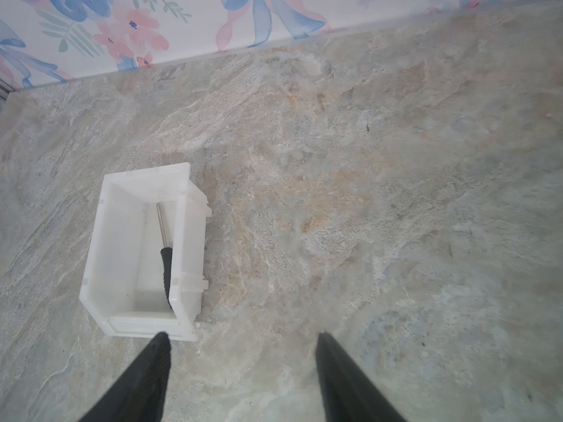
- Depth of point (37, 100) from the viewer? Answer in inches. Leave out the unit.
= 18.7
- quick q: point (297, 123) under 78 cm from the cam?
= yes
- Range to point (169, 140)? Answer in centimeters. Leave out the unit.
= 37.9
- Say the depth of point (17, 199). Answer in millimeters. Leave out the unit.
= 392
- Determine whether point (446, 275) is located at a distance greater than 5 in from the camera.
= yes
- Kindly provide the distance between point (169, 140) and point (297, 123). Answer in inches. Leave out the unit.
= 8.5
